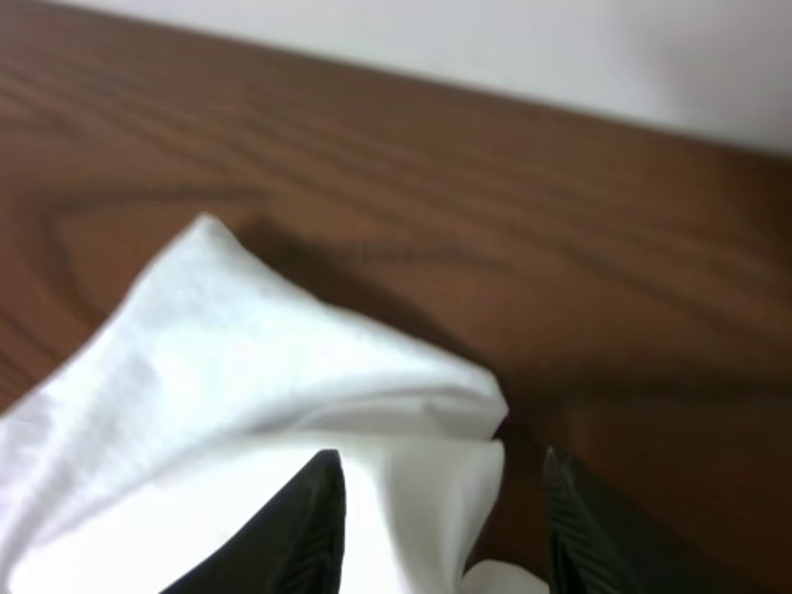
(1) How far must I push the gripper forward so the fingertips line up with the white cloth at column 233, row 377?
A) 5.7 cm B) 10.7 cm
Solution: A
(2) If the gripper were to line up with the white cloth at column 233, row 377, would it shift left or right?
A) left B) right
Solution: A
